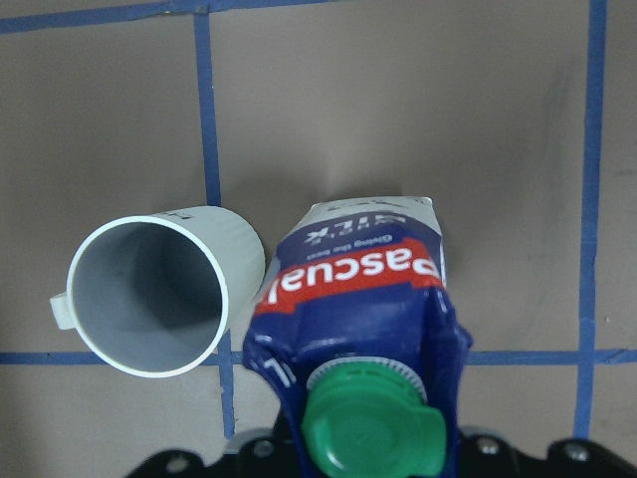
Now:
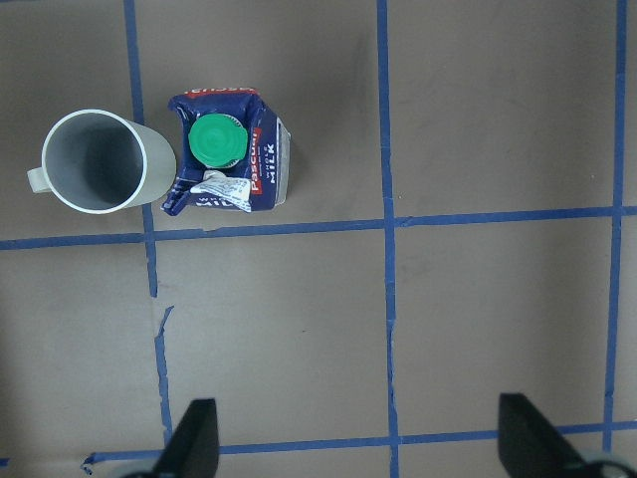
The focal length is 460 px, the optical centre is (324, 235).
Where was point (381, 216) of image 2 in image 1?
[574, 347]
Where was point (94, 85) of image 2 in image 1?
[151, 146]
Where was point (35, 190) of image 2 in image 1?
[61, 326]
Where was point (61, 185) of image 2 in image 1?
[95, 325]
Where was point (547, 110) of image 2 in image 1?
out of view
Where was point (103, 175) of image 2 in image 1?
[162, 275]
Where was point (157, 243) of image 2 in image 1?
[236, 368]
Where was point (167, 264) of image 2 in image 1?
[249, 397]
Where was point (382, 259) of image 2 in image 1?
[571, 410]
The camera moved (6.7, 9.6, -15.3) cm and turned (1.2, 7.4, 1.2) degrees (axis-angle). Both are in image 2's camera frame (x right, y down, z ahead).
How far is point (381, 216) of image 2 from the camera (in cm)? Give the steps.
Match in image 1: (574, 347)
Lens distortion: small
With the camera's turn undone = (574, 347) rotated by (-1.2, -7.4, -1.2) degrees = (505, 346)
Parallax in y = 346 − 216 = 130 px
Pixels from centre = 346 − 235 = 111 px
Depth = (focal length × move down − pixels from centre × move ahead) / parallax = (460 × 9.6 − 111 × (-15.3)) / 130 = (4416 − (-1698.3)) / 130 = 6114.3 / 130 = 47.0 cm
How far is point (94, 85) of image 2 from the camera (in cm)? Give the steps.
Match in image 1: (151, 146)
Lens distortion: small
With the camera's turn undone = (151, 146) rotated by (-1.2, -7.4, -1.2) degrees = (78, 155)
Parallax in y = 155 − 85 = 70 px
Pixels from centre = 155 − 235 = -80 px
Depth = (focal length × move down − pixels from centre × move ahead) / parallax = (460 × 9.6 − (-80) × (-15.3)) / 70 = (4416 − 1224) / 70 = 3192 / 70 = 45.6 cm
